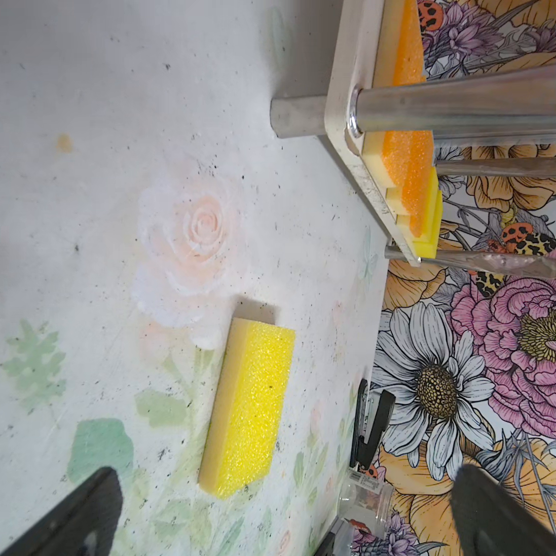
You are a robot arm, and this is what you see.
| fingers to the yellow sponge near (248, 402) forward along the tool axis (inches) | 4.8 |
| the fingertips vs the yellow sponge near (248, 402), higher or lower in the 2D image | lower |
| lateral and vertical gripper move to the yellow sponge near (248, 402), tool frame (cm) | 3.0 to the left, 8.6 down |
